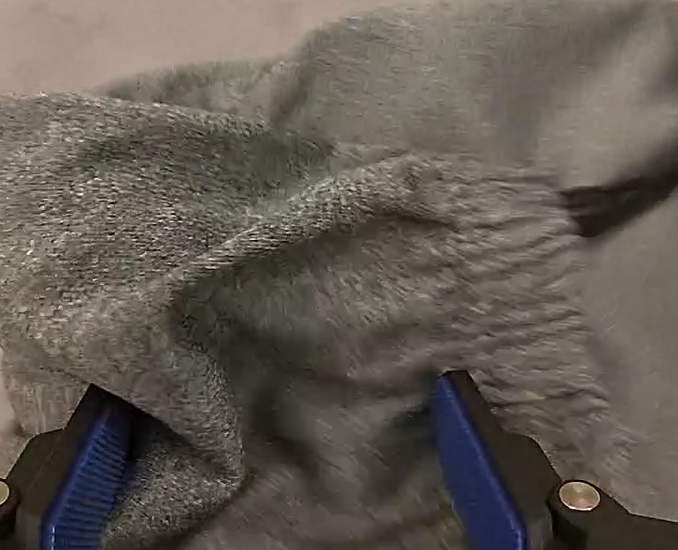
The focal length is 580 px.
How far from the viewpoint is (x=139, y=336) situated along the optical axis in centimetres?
9.8

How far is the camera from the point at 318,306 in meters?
0.116

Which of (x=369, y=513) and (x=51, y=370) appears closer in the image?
(x=51, y=370)

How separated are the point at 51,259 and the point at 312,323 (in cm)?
5.2

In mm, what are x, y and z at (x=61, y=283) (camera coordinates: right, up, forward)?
(-52, -2, 100)

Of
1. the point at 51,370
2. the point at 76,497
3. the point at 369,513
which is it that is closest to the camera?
the point at 76,497

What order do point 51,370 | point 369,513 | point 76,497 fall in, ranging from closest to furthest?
1. point 76,497
2. point 51,370
3. point 369,513

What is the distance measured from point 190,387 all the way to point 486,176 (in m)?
0.079

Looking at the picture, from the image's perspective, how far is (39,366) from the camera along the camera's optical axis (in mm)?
101

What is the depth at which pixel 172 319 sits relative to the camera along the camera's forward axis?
4.03 inches

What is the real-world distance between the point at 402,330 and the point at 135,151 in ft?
0.214

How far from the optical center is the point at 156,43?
9.22 inches

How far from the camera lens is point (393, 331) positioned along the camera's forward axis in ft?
0.391

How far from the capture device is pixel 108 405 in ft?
0.315

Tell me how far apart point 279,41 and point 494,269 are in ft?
0.529

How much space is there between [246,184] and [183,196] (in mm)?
13

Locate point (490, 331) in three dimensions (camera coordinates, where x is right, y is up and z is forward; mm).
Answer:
(33, -12, 122)

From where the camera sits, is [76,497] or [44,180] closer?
[76,497]

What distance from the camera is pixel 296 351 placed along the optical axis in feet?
0.383

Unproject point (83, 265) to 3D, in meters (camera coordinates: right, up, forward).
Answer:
(-0.047, 0.001, 0.101)

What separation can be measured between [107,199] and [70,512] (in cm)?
5.9

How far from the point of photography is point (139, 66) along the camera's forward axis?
0.743 ft
